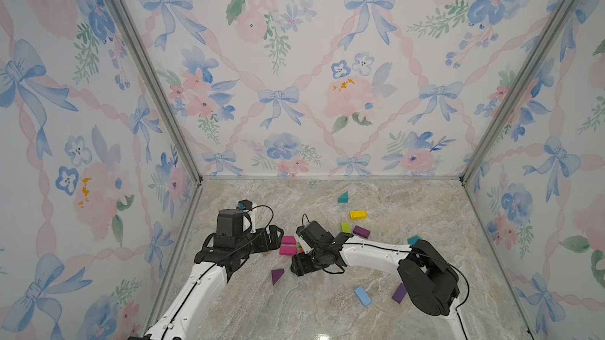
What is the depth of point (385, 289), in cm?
91.8
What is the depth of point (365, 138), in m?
1.118
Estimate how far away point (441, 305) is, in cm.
53.6
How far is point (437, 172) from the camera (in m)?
1.254
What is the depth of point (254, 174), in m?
1.259
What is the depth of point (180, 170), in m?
1.152
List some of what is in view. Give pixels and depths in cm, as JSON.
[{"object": "dark purple small block", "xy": [364, 233], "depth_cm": 105.8}, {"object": "purple triangular block", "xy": [276, 274], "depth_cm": 94.2}, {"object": "yellow small block", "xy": [354, 215], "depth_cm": 109.8}]
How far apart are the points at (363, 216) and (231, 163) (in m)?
0.608
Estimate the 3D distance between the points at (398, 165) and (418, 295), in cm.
78.3
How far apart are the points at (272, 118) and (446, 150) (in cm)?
71.4
